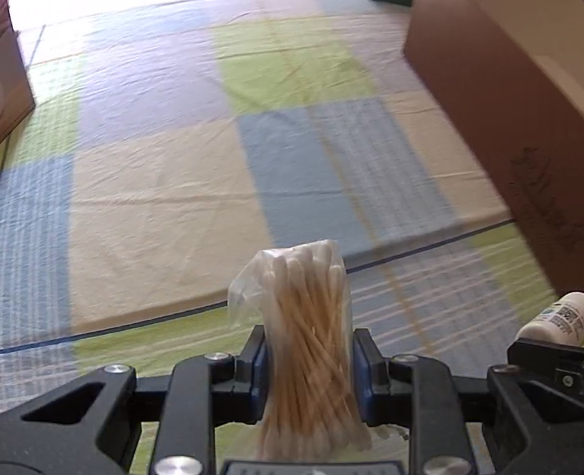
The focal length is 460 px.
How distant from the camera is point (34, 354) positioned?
0.837 feet

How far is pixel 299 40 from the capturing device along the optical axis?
0.487 meters

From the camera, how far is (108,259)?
0.991 ft

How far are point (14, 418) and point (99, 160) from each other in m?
0.324

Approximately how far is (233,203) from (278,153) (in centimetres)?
6.5

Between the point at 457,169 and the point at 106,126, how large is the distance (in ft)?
1.033

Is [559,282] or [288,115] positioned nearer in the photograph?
[559,282]

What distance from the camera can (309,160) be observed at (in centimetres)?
37.2

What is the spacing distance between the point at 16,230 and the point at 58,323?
9.4 cm

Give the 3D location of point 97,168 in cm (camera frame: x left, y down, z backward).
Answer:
(16.0, -5.6, -35.2)

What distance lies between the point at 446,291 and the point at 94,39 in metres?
0.468

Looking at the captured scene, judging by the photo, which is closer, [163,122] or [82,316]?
[82,316]

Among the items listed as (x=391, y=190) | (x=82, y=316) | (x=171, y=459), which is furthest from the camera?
(x=391, y=190)

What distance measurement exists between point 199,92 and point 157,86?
0.046 meters

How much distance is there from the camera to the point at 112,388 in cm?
8.6

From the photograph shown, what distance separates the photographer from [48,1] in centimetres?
122.9

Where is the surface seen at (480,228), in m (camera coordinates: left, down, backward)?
(-0.149, -0.006, -0.342)

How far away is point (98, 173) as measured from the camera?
34.8cm

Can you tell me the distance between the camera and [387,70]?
1.518 ft

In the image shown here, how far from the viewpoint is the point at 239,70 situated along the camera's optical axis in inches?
17.43

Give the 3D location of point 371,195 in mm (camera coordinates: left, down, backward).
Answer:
(-62, -33, -353)

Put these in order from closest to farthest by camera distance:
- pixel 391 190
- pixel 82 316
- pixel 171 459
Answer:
1. pixel 171 459
2. pixel 82 316
3. pixel 391 190

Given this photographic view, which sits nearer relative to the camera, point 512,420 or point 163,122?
point 512,420
